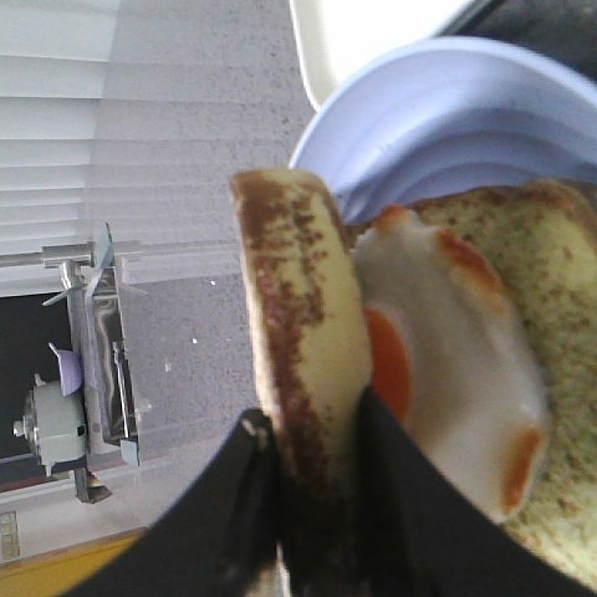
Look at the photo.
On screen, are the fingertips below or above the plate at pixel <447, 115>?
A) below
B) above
A) below

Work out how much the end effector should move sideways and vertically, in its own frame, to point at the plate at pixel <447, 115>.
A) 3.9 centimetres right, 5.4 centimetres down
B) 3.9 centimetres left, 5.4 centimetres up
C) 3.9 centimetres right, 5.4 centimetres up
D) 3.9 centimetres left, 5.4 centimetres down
C) 3.9 centimetres right, 5.4 centimetres up

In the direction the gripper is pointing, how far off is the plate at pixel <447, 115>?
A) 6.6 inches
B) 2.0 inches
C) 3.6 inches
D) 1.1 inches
C) 3.6 inches

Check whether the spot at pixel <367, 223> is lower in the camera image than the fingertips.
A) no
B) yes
A) no

